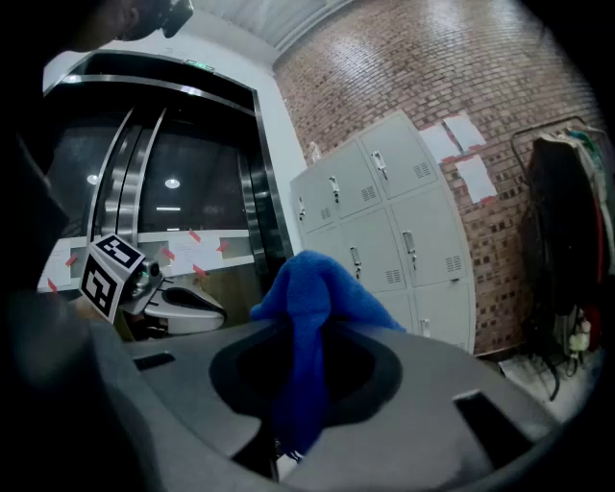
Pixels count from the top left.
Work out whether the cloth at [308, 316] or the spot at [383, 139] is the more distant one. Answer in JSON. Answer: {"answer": "spot at [383, 139]"}
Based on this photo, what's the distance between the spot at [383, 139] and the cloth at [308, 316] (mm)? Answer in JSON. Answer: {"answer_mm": 880}
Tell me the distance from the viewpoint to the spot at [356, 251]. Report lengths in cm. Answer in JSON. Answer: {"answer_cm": 78.4}
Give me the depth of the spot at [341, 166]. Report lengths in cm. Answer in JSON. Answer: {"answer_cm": 79.1}
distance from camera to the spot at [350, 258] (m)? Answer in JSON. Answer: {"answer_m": 0.808}
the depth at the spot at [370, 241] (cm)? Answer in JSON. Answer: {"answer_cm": 72.5}
